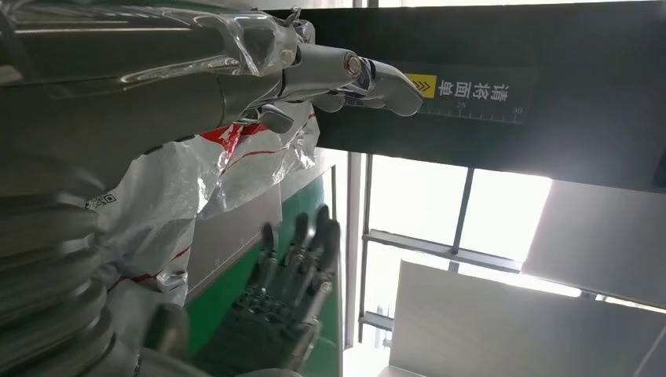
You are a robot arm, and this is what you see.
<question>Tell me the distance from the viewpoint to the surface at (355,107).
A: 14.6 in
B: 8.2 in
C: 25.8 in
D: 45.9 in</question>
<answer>A: 14.6 in</answer>
